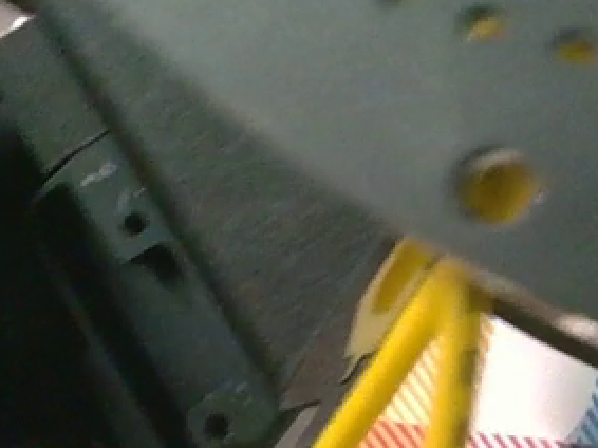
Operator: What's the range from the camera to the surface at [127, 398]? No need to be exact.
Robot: 10 cm
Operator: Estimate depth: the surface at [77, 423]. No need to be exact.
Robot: 10 cm
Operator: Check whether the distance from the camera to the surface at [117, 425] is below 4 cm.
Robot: no
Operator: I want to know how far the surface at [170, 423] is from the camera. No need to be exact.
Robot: 10 cm
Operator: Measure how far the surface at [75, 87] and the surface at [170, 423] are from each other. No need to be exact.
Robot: 4 cm
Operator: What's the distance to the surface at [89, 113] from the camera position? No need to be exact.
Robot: 10 cm
